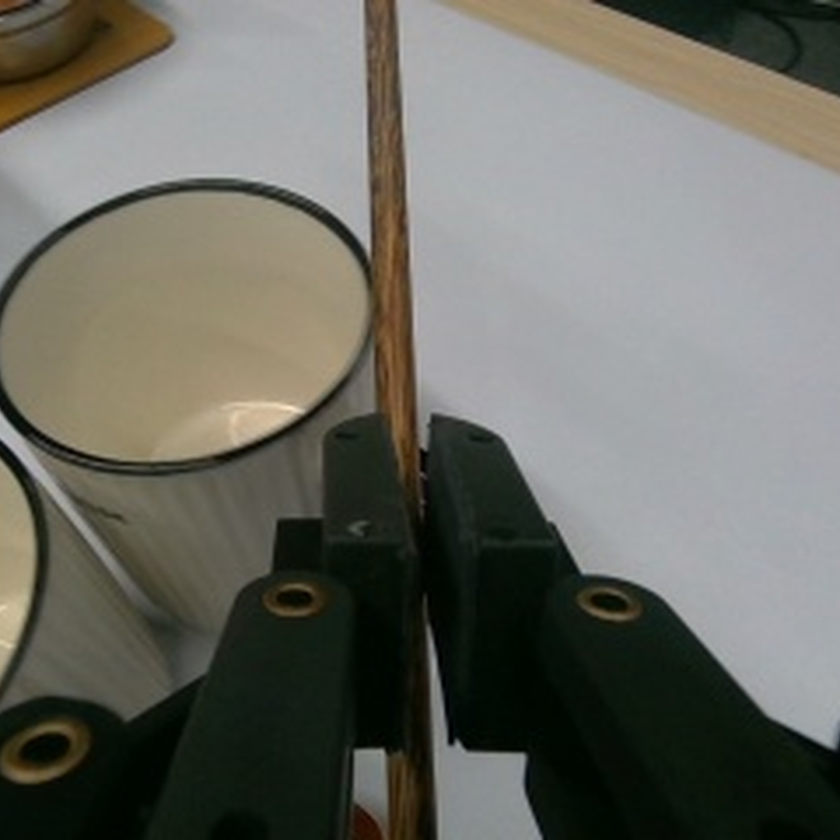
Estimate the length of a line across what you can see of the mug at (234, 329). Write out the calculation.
Physical size ≈ 8.7 cm
Opposite edges: (68, 496), (340, 224)
Apparent size = √((340 − 68)² + (496 − 224)²) = 385 px
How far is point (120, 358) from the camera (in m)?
0.216
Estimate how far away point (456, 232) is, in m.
0.316
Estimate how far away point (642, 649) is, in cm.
6.2
